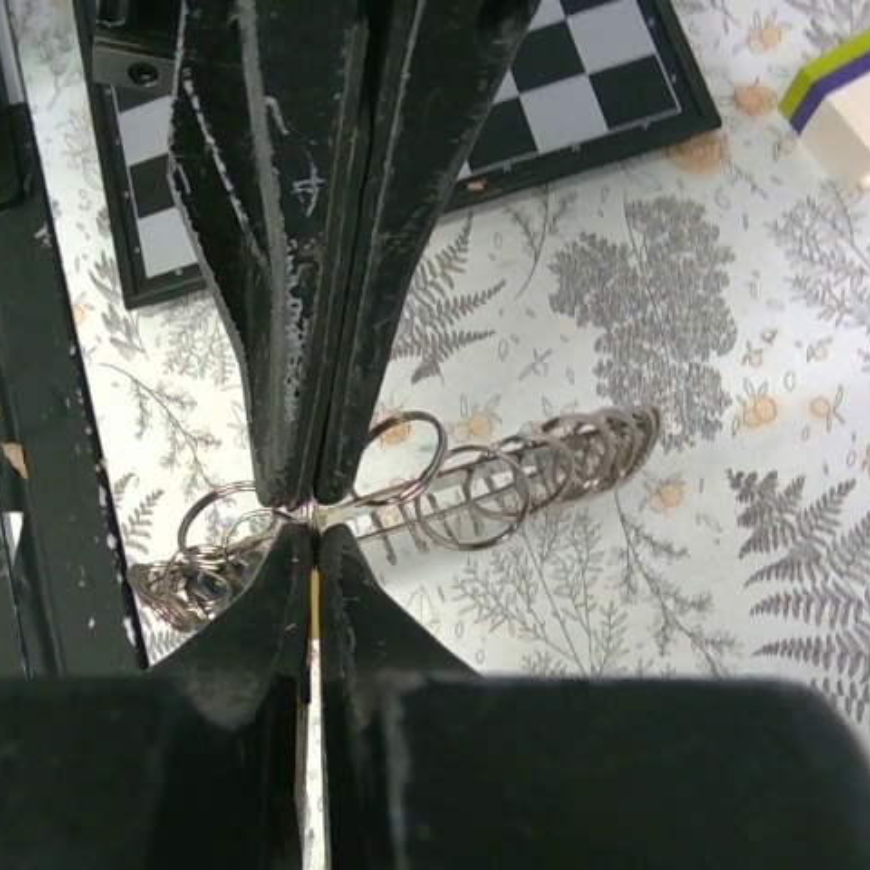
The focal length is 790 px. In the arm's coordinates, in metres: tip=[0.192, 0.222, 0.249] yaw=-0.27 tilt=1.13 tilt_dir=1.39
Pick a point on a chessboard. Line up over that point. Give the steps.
Chessboard: pixel (604, 98)
Spot straight below the gripper: (421, 603)
Offset right in the image ~ 0.103 m
Offset up in the image ~ 0.249 m
Image right, in the arm's axes = (cos(yaw), sin(yaw)) = (cos(-0.27), sin(-0.27)) = (0.964, -0.267)
Image up, in the arm's axes = (-sin(yaw), cos(yaw)) = (0.267, 0.964)
Move = offset right * image right + offset up * image up = 0.103 * (0.964, -0.267) + 0.249 * (0.267, 0.964) = (0.166, 0.213) m
New position = tip + move = (0.192, 0.222) + (0.166, 0.213) = (0.358, 0.435) m
Distance to move = sqrt(0.166**2 + 0.213**2) = 0.270 m
Lined up before the move (within 0.02 m)? 0.270 >= 0.02, so no
